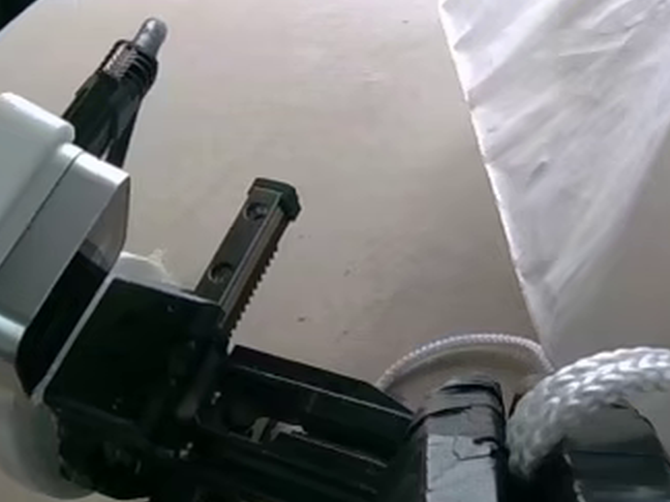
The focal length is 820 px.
Measured from the camera, the closer of pixel (x=331, y=325) and pixel (x=242, y=420) is pixel (x=242, y=420).
Of pixel (x=340, y=93) and pixel (x=168, y=469), nearest the camera position is pixel (x=168, y=469).
The depth of pixel (x=331, y=329) is 22 cm.
In camera coordinates, pixel (x=497, y=143) has a depth of 16 cm.
Relative to the camera, pixel (x=27, y=403) sits at a depth of 18 cm.
